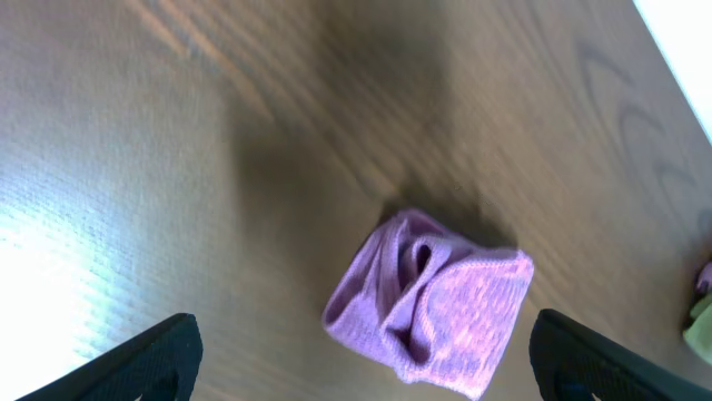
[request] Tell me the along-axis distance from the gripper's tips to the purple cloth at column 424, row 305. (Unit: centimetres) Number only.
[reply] 9.6
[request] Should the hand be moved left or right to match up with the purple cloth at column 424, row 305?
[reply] right
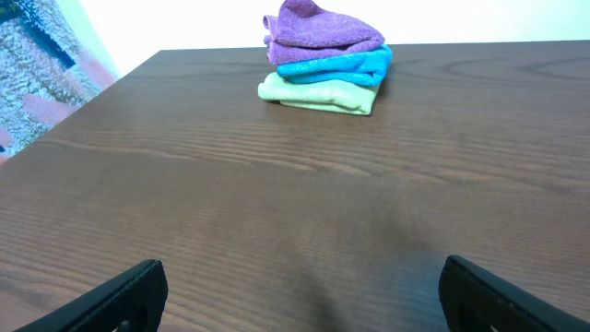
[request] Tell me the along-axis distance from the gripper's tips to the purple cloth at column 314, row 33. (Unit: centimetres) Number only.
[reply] 34.4
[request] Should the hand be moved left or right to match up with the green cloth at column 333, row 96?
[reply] right
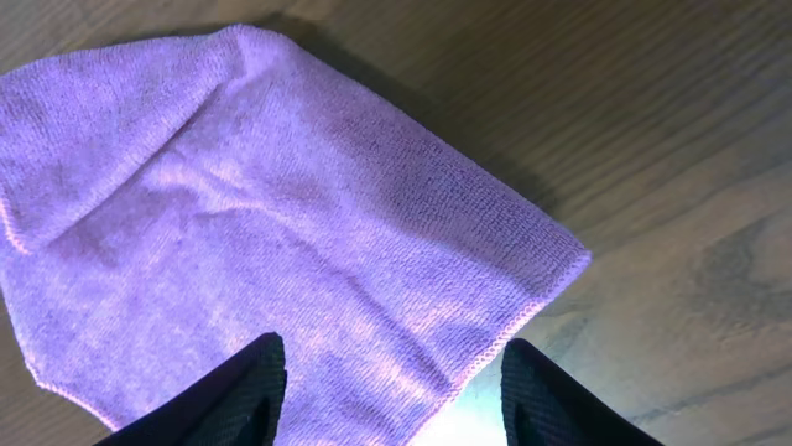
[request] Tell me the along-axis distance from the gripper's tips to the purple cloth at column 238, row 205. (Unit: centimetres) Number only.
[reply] 11.6
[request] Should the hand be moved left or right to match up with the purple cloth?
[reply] left
